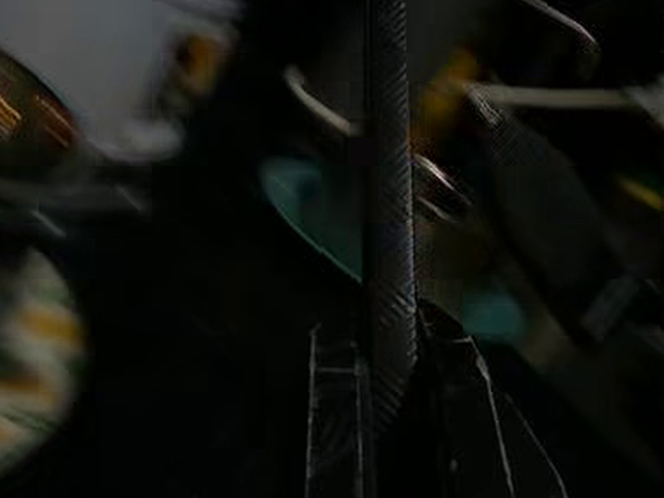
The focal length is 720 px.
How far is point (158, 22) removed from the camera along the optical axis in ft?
1.262

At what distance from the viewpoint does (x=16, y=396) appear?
0.693ft

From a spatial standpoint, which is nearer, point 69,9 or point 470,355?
point 470,355

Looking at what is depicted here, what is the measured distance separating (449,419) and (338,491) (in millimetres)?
15

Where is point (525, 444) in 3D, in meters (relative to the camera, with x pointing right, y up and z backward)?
(0.020, -0.021, -0.075)

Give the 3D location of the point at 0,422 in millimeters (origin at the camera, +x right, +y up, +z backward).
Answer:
(-94, -49, -202)

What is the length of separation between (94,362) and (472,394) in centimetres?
20.2

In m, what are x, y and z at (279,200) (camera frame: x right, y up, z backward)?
(-0.036, 0.035, -0.503)

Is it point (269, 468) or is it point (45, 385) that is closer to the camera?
point (269, 468)

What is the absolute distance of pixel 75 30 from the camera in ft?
1.194

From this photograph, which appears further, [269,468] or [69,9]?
[69,9]

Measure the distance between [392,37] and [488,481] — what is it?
0.063 meters

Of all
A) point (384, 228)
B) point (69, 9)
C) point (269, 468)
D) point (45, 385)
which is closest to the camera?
point (269, 468)

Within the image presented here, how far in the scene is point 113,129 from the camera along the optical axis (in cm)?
40.0

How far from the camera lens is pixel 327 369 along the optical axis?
0.082 metres

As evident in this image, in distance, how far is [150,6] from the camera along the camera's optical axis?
14.84 inches

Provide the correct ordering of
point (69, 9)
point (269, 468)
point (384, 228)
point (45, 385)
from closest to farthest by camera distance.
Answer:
point (269, 468) < point (384, 228) < point (45, 385) < point (69, 9)

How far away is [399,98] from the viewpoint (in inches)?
3.97

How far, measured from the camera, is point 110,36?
372 millimetres

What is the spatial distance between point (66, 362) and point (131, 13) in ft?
0.701

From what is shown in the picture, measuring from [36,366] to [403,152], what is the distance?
0.168 meters

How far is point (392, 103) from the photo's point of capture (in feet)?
0.330

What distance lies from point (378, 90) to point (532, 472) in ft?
0.181
